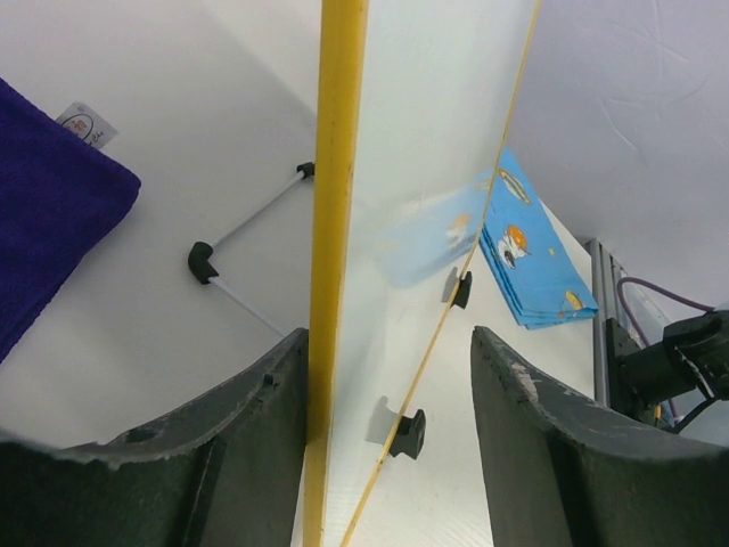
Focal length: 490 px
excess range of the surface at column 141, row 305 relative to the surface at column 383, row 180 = 0.14 m.
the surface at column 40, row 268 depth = 0.22 m.
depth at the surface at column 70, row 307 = 0.23 m.
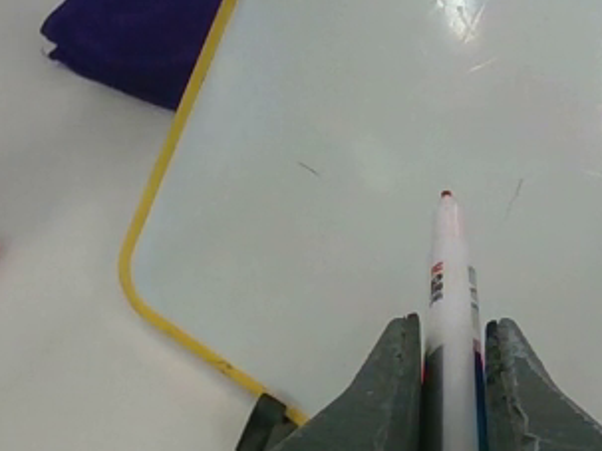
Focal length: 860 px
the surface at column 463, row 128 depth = 0.35 m.
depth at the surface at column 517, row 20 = 0.33 m.
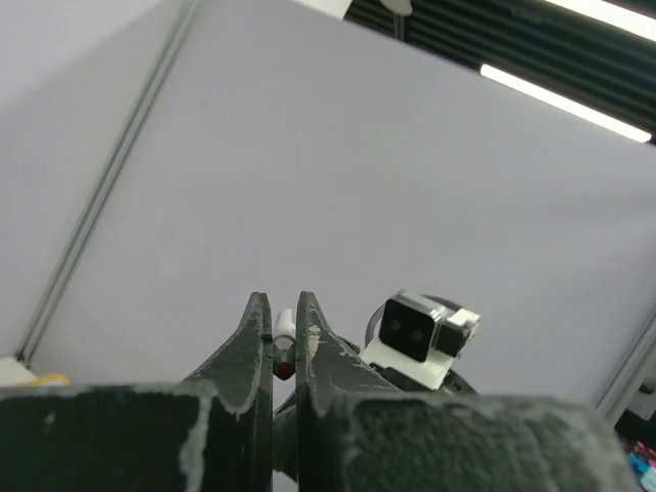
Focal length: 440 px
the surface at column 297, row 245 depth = 0.85 m.
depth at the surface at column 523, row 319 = 0.79 m.
